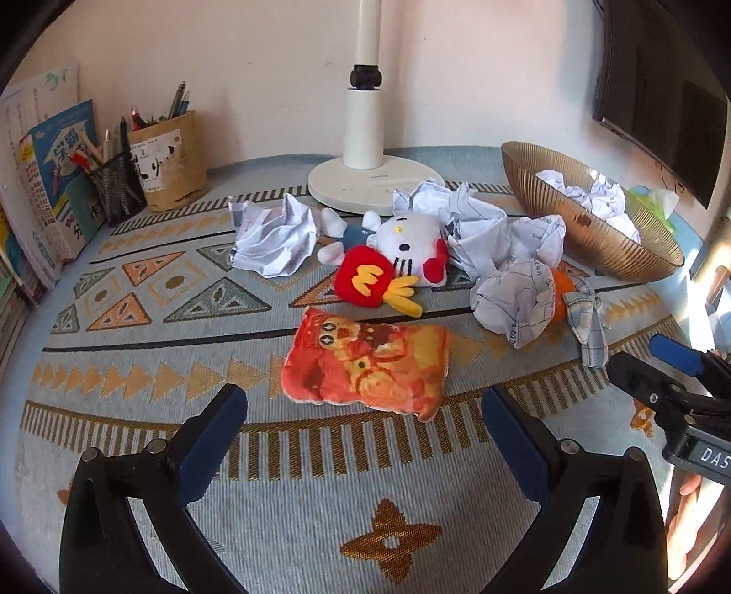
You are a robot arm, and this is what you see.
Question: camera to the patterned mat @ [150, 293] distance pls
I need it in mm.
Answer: The patterned mat @ [150, 293] sits about 191 mm away.

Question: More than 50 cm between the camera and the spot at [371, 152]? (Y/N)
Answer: N

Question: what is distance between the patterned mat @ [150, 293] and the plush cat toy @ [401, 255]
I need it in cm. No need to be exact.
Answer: Straight line: 21 cm.

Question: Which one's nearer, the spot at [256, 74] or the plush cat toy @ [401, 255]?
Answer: The plush cat toy @ [401, 255] is closer.

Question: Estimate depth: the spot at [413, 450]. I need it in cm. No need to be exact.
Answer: That's 12 cm.

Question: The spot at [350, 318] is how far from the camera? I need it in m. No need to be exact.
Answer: The spot at [350, 318] sits about 0.18 m away.

